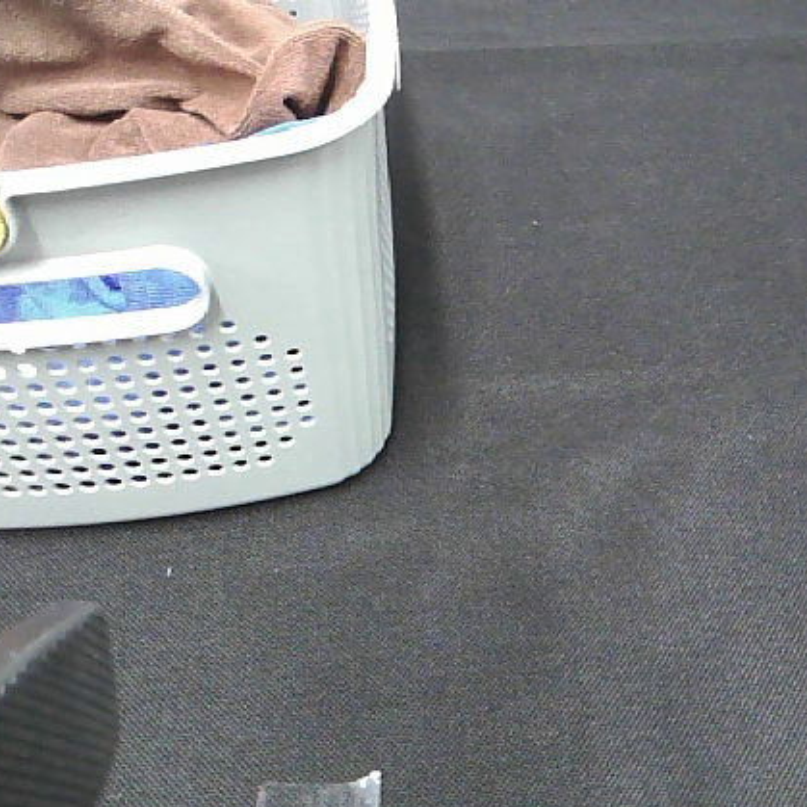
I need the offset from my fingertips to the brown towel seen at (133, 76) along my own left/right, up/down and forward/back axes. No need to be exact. Left by 17 cm, up by 6 cm and forward by 39 cm.
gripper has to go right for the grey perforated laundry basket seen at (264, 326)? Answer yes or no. No.
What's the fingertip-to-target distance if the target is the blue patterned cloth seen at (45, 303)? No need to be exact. Approximately 28 cm.
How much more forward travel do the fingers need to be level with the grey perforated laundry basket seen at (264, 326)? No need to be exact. Approximately 24 cm.
